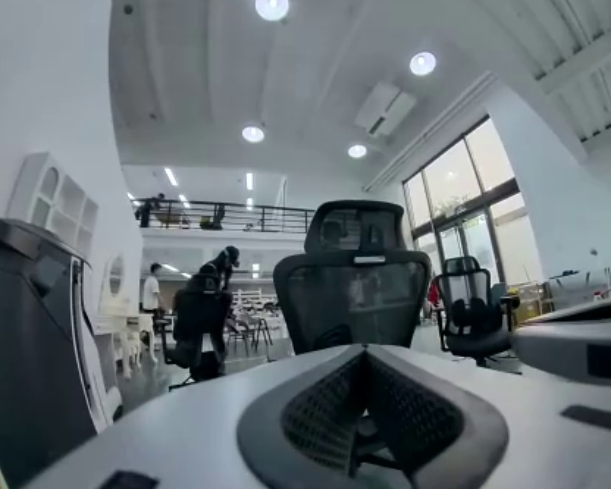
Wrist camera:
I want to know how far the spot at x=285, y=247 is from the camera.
239 inches.
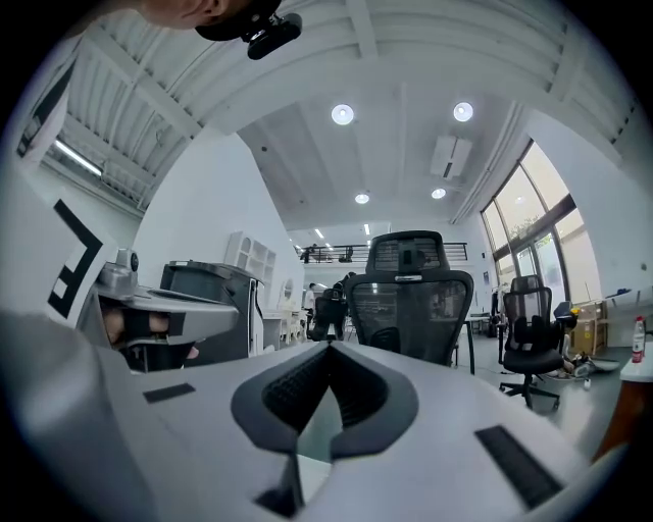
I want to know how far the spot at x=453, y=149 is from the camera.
117 inches.
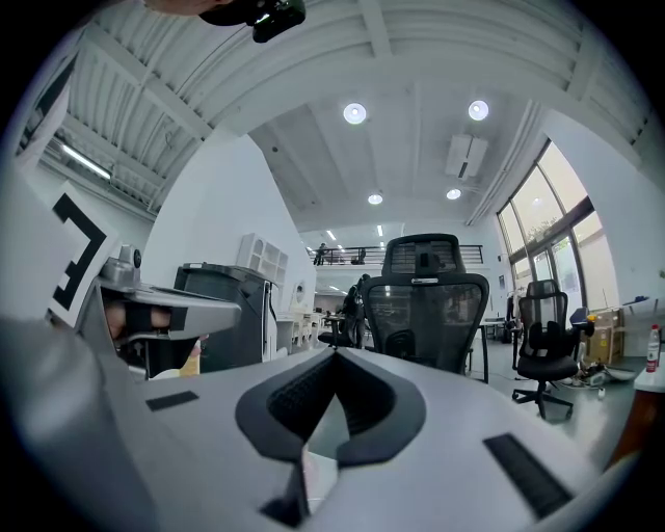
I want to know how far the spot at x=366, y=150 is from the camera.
166 inches.
